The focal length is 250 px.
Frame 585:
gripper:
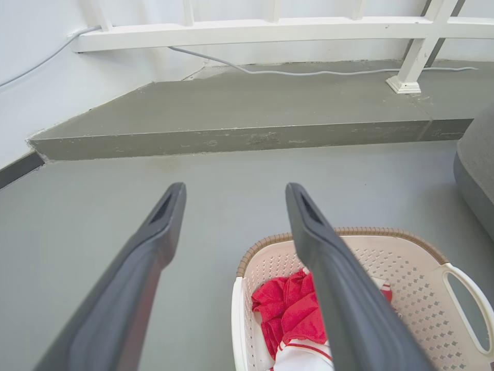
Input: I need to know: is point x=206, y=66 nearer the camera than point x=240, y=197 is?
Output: no
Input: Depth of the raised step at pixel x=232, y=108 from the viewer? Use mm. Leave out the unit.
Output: 661
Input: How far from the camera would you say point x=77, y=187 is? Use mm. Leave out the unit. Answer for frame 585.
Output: 576
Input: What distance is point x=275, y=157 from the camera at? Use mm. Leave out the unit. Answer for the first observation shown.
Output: 654
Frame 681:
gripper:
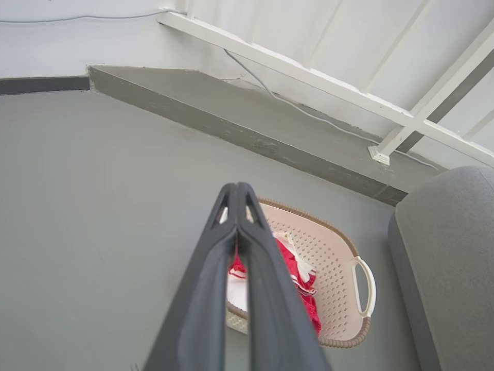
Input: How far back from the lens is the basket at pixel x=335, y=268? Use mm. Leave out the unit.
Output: 537
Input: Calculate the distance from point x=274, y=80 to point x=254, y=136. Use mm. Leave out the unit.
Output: 367
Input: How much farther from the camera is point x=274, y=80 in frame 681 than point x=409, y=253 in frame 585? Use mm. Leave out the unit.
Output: 638
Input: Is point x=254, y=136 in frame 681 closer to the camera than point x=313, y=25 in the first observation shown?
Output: no
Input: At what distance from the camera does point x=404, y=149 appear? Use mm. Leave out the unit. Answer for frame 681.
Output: 1089
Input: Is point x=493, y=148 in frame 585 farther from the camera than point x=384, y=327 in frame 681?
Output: no
